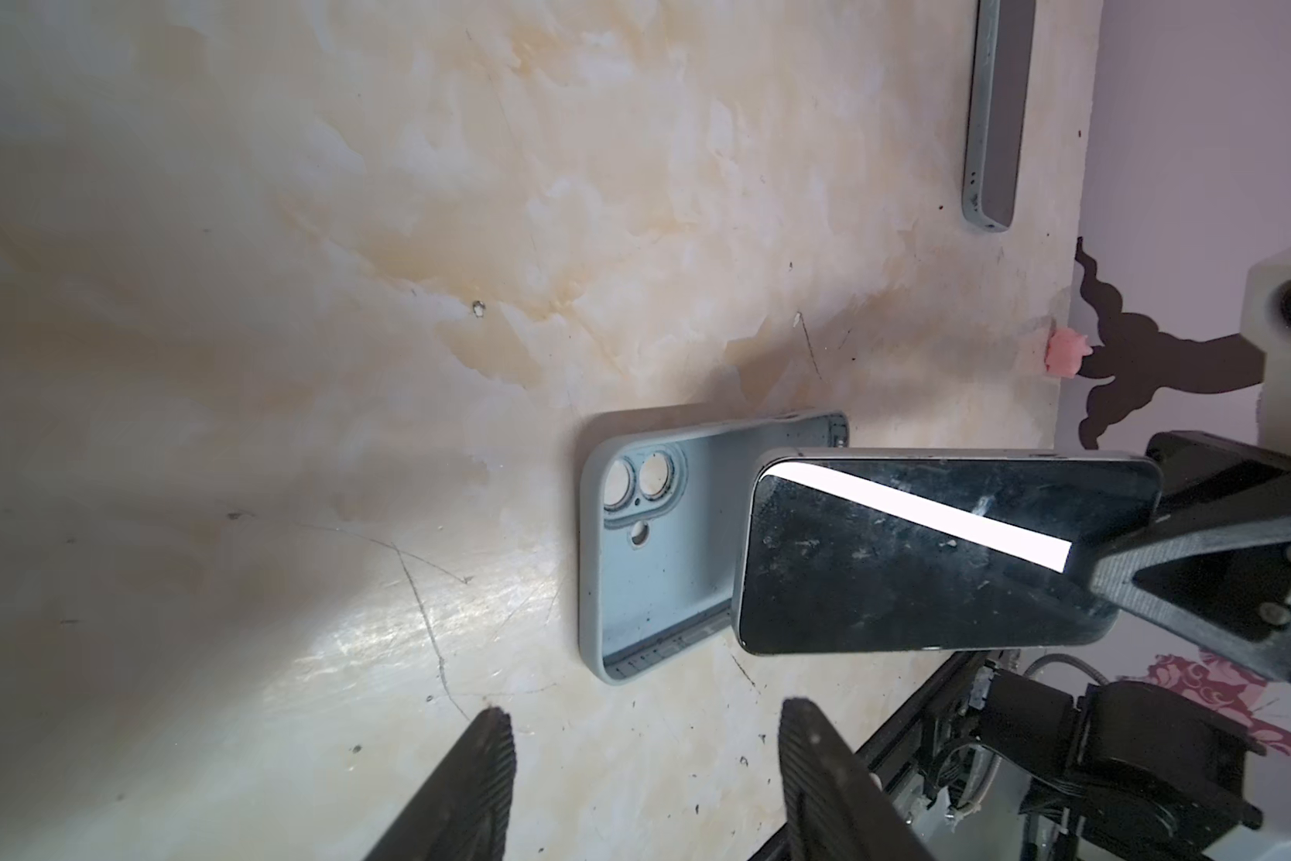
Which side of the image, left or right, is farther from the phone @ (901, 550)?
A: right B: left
B

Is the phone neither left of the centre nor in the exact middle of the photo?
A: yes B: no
A

